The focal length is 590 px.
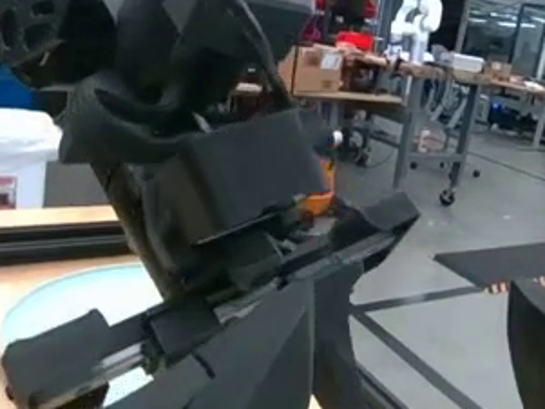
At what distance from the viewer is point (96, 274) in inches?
26.58

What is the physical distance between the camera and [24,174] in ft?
7.823

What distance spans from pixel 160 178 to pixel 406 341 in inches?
85.95

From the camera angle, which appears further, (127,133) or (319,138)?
(127,133)

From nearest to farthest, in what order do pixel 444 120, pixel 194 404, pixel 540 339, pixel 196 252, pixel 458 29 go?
pixel 194 404 < pixel 540 339 < pixel 196 252 < pixel 444 120 < pixel 458 29

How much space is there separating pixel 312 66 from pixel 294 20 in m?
3.132

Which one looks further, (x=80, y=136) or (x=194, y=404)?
(x=80, y=136)

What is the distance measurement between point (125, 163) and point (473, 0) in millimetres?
5807

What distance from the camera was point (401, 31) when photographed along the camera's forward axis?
11.542 feet

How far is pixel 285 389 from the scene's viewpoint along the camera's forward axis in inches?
3.16

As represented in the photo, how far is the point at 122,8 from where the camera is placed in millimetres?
265

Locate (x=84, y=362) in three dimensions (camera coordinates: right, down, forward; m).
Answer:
(-0.063, 0.054, 0.210)

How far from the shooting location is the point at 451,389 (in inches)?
78.36

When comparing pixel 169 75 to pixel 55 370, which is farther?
pixel 169 75

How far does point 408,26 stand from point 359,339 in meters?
2.085

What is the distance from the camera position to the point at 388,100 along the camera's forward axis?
3.520 metres

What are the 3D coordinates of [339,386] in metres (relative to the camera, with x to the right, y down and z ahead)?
(0.028, 0.075, 0.241)

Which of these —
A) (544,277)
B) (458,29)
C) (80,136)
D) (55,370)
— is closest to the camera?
(55,370)

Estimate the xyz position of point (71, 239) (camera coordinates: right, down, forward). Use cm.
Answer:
(-24.0, 4.3, 75.0)

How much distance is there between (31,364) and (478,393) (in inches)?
80.22

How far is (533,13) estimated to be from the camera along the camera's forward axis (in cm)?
528.4

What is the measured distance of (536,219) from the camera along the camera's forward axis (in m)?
3.959

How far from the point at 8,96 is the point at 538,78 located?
4459 millimetres
